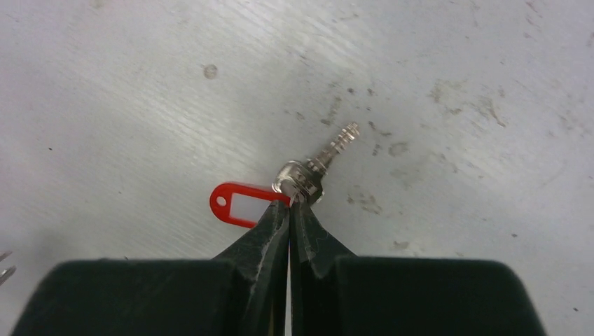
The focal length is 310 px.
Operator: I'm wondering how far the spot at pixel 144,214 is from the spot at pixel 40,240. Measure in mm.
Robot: Roughly 65 millimetres.
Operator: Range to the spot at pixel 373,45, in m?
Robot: Maybe 0.141 metres.
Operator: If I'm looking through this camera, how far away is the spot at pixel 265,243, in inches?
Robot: The depth is 3.4 inches.
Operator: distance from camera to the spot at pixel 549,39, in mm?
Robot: Somewhere near 139 millimetres.
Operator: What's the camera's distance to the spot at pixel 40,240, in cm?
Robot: 17.2 centimetres, roughly.
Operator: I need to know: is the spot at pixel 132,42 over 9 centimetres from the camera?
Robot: yep
